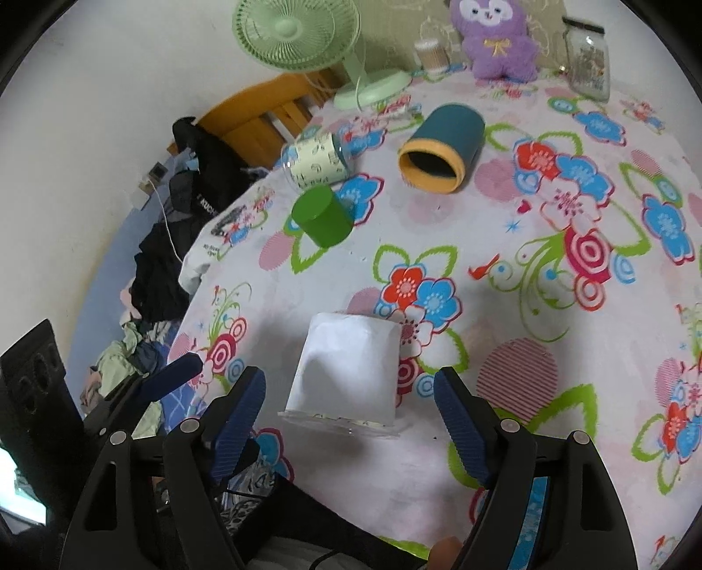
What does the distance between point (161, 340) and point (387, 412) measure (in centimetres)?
120.2

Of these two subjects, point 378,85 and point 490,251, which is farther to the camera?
point 378,85

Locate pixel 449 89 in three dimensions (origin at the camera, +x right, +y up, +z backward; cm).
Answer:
(17.2, 36.3, -33.6)

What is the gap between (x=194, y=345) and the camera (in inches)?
13.05

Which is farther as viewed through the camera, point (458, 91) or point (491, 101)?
point (458, 91)

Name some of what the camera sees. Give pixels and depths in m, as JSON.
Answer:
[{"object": "flowered tablecloth", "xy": [549, 333], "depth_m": 0.152}, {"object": "white paper wrap", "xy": [347, 373], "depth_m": 0.146}]

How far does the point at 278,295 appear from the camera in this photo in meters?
0.29

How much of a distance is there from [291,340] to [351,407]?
133 millimetres

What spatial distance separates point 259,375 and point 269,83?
2.572 feet

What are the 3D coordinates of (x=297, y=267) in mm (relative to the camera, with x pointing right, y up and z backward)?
(-57, 37, -296)

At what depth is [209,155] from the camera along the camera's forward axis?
767mm

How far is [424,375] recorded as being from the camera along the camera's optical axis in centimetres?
18.5

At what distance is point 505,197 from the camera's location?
0.693 ft

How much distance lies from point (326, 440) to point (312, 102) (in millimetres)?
794

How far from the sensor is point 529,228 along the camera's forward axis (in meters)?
0.19

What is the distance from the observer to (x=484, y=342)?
0.17 m

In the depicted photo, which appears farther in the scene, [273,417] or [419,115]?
[419,115]

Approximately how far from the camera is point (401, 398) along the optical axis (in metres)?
0.19
